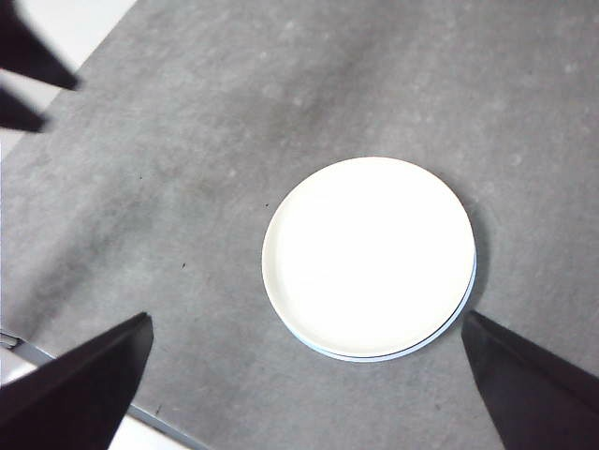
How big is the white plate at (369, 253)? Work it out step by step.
Real size ≈ 20.7 cm
Edges: (262, 258), (474, 258)
Size in the image = 474 − 262 = 212 px
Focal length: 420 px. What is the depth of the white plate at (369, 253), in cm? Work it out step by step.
Distance from the camera = focal length × real size ÷ size in the image = 420 × 20.7 ÷ 212 = 41.0 cm
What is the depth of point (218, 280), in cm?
47.4
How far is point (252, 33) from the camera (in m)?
0.695
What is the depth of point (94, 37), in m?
0.825
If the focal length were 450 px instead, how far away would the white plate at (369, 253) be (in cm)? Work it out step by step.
Distance from the camera = focal length × real size ÷ size in the image = 450 × 20.7 ÷ 212 = 43.9 cm
